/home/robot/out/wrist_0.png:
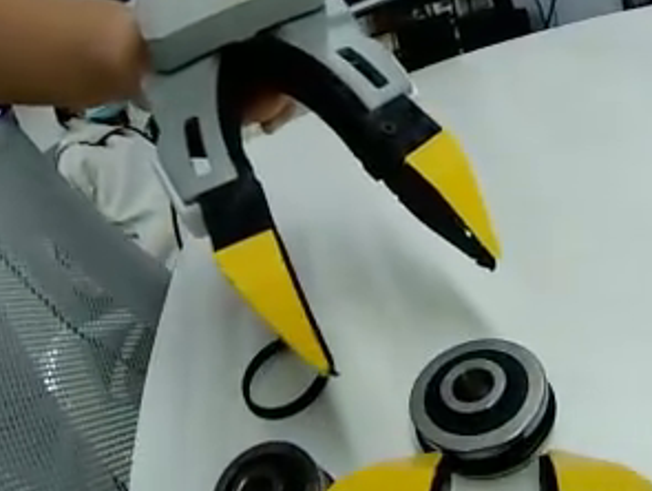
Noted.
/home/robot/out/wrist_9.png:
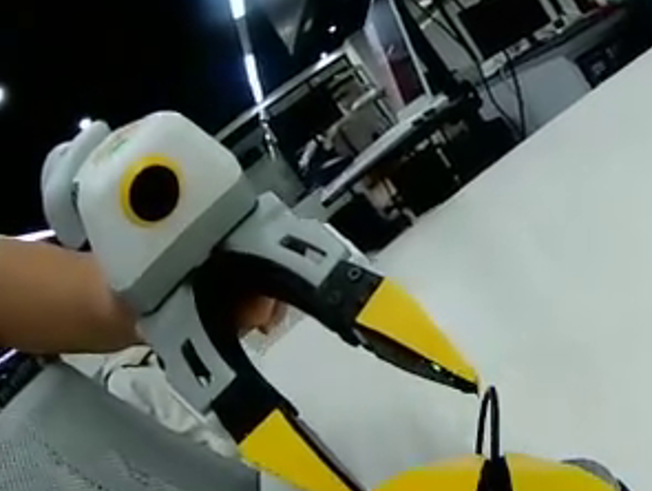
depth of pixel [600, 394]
16.6 centimetres
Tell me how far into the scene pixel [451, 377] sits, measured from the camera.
14.4 centimetres
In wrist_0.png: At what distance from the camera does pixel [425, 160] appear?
15.3 centimetres
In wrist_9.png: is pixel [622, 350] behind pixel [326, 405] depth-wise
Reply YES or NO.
NO
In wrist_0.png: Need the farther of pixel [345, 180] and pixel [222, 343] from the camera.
pixel [345, 180]
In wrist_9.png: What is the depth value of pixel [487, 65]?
231.8 centimetres
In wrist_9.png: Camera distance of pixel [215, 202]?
19.6 centimetres
